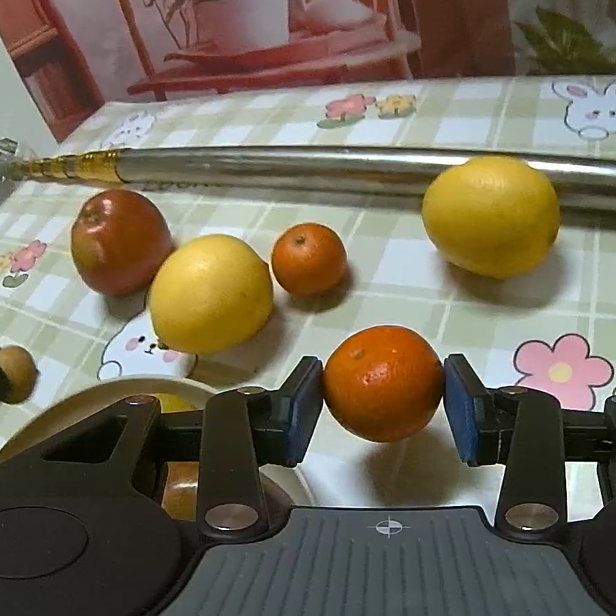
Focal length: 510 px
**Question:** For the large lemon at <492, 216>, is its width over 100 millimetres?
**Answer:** no

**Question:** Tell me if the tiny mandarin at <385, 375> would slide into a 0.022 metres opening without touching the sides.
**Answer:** no

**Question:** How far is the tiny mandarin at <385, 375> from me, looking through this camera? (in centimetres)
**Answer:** 12.8

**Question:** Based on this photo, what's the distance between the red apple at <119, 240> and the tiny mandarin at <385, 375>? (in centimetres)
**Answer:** 20.8

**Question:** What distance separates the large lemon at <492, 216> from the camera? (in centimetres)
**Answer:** 20.7

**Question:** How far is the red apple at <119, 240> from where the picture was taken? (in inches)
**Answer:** 10.5

